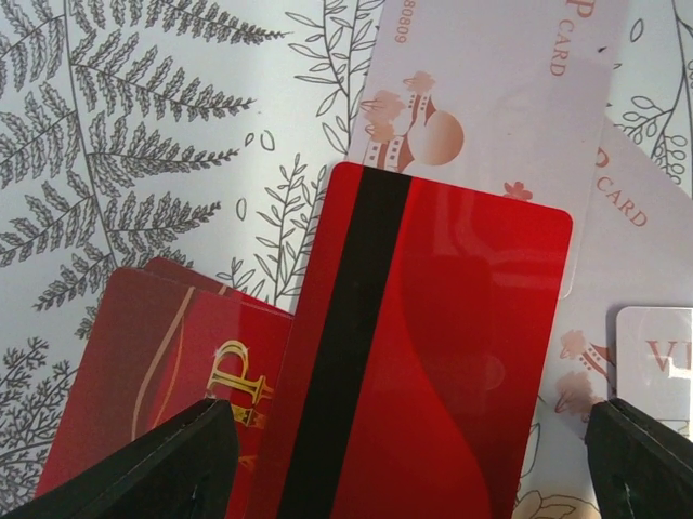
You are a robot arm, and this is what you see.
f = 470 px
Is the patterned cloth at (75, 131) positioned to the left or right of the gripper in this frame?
Left
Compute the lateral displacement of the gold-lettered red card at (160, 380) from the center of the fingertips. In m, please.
Left by 0.056 meters
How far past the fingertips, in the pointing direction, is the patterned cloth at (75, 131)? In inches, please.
Roughly 1.5 inches
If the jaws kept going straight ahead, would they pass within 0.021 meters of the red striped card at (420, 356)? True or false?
True
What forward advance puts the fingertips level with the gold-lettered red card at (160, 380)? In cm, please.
Roughly 0.9 centimeters
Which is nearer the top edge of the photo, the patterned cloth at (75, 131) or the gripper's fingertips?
The patterned cloth at (75, 131)
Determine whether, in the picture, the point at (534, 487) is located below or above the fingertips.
Below
